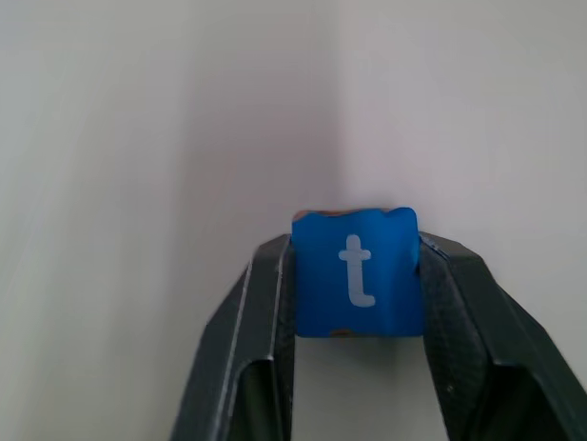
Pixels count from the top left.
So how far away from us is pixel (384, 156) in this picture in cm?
Looks like 10.5 cm.
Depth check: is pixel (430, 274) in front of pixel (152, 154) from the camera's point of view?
Yes.
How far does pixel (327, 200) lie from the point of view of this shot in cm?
I'd estimate 10.1 cm.
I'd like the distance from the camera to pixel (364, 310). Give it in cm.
It's about 9.3 cm away.
